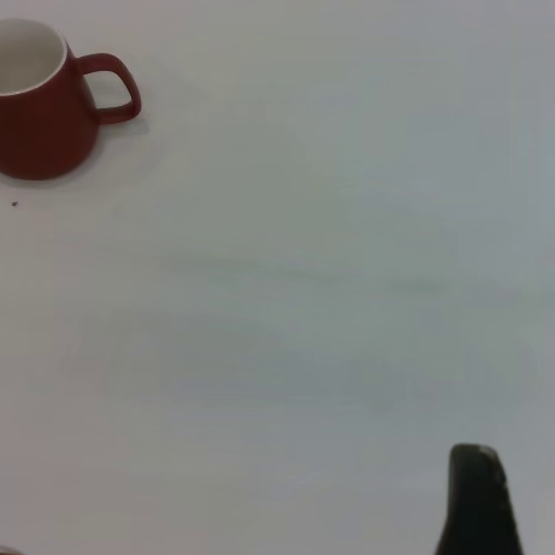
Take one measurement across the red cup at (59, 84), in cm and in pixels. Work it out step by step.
Physical size ≈ 10.1 cm
Edges: (59, 34), (59, 176)
Apparent size = 176 - 34 = 142 px
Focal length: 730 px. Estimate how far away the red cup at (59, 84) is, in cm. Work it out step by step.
Depth = focal length × physical size / apparent size = 730 × 10.1 / 142 = 51.9 cm
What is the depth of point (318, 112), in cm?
61.3
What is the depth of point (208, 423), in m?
0.47
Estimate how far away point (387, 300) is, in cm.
52.7
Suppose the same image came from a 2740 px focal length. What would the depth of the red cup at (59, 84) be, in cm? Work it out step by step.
Depth = focal length × physical size / apparent size = 2740 × 10.1 / 142 = 194.9 cm
